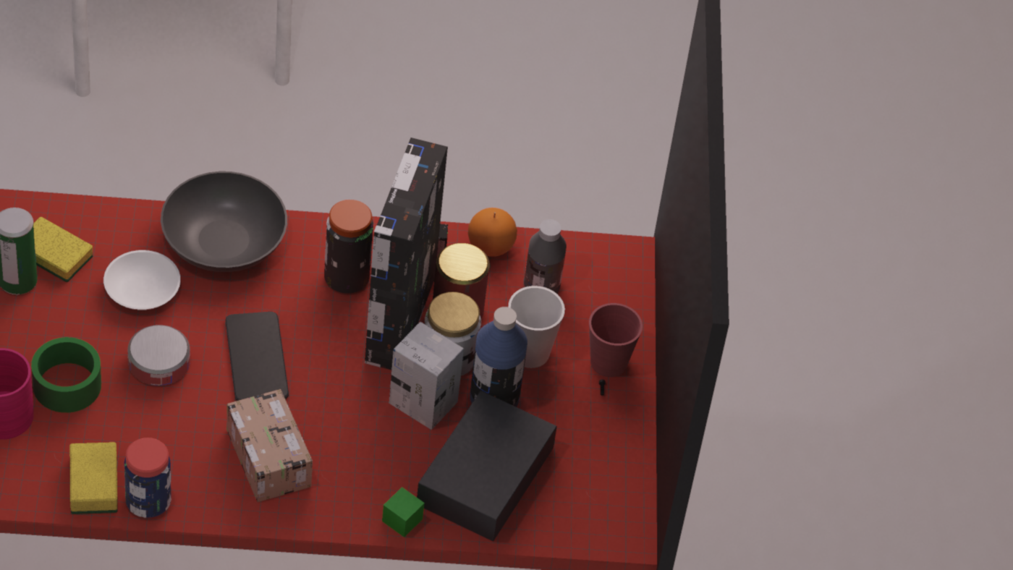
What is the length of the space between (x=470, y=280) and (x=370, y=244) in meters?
0.156

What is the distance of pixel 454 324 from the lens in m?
3.946

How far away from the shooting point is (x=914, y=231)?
17.908 ft

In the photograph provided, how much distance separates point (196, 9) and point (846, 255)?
135.8 centimetres

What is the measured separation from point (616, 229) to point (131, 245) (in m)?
1.476

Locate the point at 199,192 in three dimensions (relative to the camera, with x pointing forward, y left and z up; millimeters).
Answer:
(4159, 441, 134)

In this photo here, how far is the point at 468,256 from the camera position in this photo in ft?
13.182

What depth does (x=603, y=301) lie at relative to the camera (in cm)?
412.9

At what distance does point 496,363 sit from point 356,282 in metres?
0.293

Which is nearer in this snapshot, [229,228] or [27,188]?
[229,228]

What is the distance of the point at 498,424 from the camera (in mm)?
3913

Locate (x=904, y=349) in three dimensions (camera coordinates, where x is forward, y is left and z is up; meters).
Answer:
(5.277, -0.726, -0.117)

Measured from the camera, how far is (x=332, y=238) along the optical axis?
13.168ft

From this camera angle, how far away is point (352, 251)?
4020 millimetres

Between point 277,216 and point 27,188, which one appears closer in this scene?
point 277,216

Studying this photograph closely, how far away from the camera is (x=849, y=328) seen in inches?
208.50

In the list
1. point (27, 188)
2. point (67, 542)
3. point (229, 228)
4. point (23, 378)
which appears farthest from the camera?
point (27, 188)
